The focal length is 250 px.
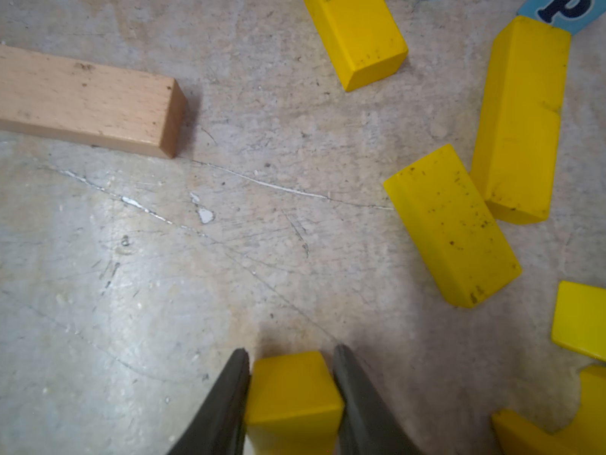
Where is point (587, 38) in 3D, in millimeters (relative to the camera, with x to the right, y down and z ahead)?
(163, -102, 154)

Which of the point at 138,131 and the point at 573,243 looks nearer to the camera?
the point at 138,131

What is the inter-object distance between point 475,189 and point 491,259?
0.095 ft

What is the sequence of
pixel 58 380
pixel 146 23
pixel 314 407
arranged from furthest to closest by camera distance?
pixel 146 23, pixel 58 380, pixel 314 407

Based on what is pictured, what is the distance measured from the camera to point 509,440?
0.369ft

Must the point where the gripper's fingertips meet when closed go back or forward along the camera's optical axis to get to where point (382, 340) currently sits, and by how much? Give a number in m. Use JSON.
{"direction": "forward", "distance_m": 0.022}

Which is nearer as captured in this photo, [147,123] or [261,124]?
[147,123]

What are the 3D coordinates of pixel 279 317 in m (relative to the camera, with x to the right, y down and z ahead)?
(-0.011, 0.037, 0.113)

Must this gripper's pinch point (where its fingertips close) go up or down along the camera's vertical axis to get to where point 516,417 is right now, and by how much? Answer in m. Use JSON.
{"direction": "down", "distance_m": 0.027}

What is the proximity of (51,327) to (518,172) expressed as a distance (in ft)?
0.692

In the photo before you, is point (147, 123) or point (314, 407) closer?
point (314, 407)

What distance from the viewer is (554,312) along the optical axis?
128 mm

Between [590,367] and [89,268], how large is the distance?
0.230m

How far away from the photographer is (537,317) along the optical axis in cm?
12.9

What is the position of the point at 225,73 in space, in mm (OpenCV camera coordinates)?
(-39, -71, 123)

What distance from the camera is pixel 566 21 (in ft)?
0.445

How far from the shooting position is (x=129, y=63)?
0.117 m

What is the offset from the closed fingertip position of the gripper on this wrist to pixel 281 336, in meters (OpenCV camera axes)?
(-0.005, -0.005, 0.016)

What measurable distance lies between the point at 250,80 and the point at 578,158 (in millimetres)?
176

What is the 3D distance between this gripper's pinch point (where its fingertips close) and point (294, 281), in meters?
0.033

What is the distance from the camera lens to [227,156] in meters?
0.118

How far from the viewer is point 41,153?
0.107 m

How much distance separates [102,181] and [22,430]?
0.317 feet

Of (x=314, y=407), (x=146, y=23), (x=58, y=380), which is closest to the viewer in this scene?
(x=314, y=407)

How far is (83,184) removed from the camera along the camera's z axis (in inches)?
4.25

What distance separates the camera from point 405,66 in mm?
136

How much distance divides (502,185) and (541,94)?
0.160 ft
